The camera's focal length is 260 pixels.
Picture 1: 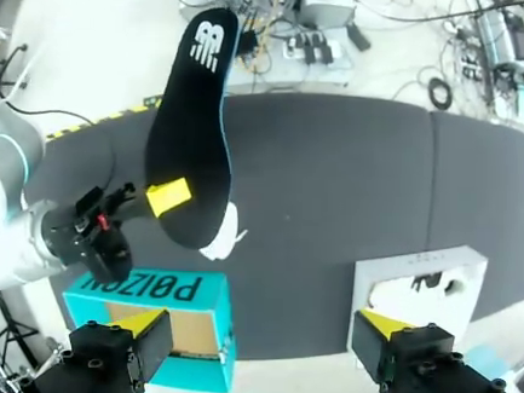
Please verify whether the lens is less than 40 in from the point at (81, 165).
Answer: yes
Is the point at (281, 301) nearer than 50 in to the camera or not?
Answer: yes
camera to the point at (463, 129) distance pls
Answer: ~20.1 in
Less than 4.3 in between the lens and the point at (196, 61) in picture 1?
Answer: no
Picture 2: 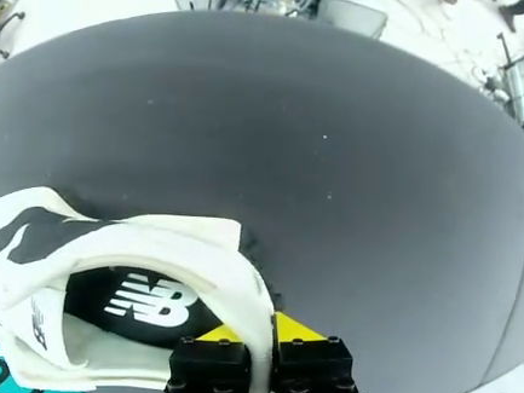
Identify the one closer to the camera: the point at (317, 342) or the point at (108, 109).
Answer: the point at (317, 342)
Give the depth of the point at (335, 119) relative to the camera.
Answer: ~7.1 in
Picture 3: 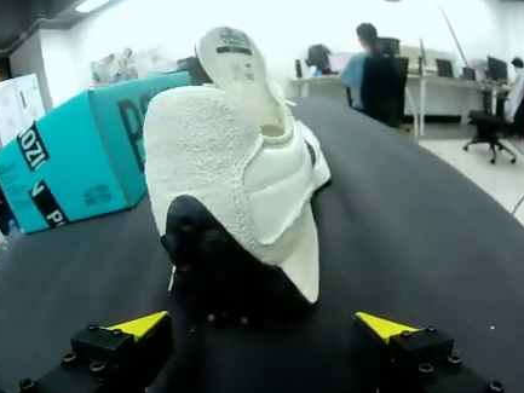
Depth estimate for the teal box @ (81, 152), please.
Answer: ~9.8 in
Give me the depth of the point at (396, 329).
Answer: ~2.9 in
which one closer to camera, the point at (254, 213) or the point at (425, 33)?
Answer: the point at (254, 213)
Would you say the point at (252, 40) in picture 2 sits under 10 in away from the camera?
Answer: yes
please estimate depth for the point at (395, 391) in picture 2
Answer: ~7.2 in
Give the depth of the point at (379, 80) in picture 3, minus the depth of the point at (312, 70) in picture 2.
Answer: 63.7 in
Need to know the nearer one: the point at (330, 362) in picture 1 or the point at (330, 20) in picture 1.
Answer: the point at (330, 20) in picture 1
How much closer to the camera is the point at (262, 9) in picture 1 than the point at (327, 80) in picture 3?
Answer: 57.6 in
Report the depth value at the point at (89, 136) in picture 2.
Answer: ~6.9 in
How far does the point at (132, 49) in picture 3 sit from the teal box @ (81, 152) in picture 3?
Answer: ~132.4 in
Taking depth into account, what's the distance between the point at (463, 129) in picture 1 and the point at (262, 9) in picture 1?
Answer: ~40.2 in
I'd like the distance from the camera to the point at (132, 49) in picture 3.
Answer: ~102.9 in
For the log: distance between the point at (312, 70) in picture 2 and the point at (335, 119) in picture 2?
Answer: ~1.7 in
